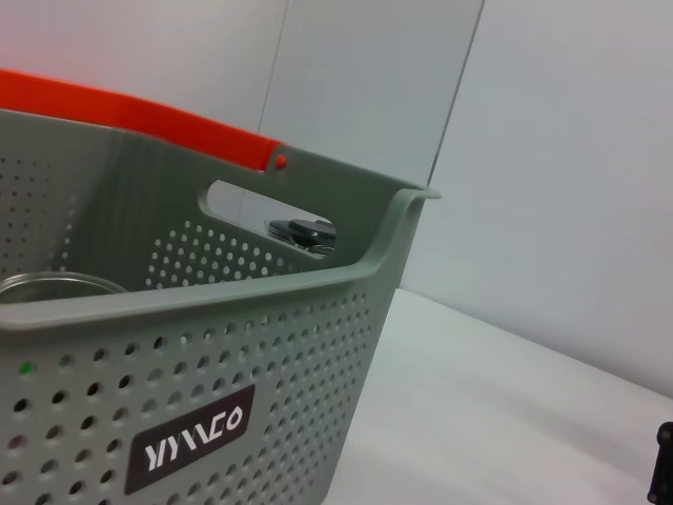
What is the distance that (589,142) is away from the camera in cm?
81.5

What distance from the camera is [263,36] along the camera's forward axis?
1.827ft

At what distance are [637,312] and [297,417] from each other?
65.4cm

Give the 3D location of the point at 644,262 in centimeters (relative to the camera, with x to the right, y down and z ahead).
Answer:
(38.6, 0.7, 79.5)

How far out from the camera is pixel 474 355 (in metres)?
0.729

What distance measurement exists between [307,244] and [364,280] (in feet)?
0.780

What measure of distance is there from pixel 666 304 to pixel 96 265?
0.665 m

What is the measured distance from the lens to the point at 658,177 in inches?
30.76

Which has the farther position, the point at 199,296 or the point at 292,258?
the point at 292,258

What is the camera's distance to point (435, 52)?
808 millimetres

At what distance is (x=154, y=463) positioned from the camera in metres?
0.203

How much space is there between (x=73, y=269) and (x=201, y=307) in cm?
28.4

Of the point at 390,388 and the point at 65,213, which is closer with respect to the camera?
the point at 65,213

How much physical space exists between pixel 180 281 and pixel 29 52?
0.173 m

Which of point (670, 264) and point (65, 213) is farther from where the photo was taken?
point (670, 264)

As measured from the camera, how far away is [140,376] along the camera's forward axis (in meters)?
0.186

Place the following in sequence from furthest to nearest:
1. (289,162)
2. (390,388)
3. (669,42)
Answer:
(669,42) > (390,388) > (289,162)

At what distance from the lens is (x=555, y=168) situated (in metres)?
0.835

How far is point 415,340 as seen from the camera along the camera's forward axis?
724 mm

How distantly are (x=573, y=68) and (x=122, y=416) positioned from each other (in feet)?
2.575

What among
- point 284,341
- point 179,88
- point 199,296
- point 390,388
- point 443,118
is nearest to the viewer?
point 199,296

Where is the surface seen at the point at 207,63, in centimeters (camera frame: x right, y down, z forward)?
(-9.8, -15.5, 51.6)

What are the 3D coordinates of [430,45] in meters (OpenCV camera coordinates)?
(0.124, -0.260, 0.793)
